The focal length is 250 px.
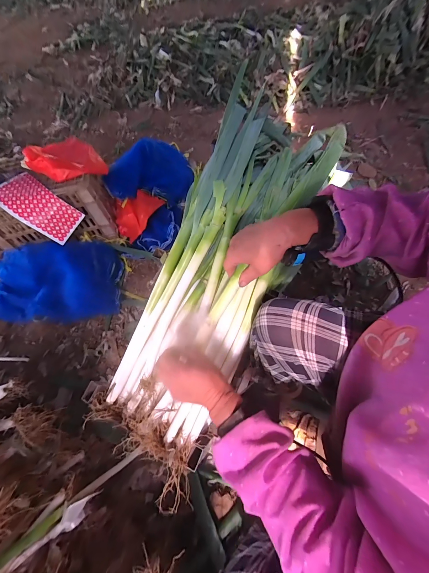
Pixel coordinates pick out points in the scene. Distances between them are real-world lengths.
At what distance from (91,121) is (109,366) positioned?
5.982ft

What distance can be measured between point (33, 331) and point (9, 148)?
61.49 inches

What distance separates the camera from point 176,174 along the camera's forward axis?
1198 mm

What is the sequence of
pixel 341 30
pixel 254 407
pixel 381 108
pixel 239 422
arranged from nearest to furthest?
pixel 239 422 → pixel 254 407 → pixel 381 108 → pixel 341 30

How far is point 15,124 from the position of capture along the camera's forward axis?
6.025 ft

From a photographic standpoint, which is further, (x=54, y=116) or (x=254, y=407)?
(x=54, y=116)

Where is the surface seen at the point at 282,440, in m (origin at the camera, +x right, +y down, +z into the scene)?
(0.090, 0.203, 0.326)

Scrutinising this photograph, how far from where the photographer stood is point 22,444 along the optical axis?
22.24 inches

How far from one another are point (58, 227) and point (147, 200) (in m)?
0.372

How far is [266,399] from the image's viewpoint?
811mm

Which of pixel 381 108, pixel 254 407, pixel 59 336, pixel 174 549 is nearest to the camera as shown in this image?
pixel 174 549

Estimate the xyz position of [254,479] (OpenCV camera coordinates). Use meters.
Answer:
(0.047, 0.226, 0.289)

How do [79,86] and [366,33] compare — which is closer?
[366,33]

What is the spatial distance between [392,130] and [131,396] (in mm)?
1892

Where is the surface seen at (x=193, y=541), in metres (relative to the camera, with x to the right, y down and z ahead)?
(-0.050, 0.618, 0.598)

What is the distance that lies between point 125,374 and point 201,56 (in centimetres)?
232.4

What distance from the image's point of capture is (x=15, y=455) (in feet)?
1.823

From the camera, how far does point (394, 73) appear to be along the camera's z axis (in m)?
1.678

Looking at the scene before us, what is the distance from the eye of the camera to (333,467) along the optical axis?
343mm

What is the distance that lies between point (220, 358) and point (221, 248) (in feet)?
0.784

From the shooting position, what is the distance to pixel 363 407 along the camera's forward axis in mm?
334

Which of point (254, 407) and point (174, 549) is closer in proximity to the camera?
point (174, 549)

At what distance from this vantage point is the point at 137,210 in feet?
3.638
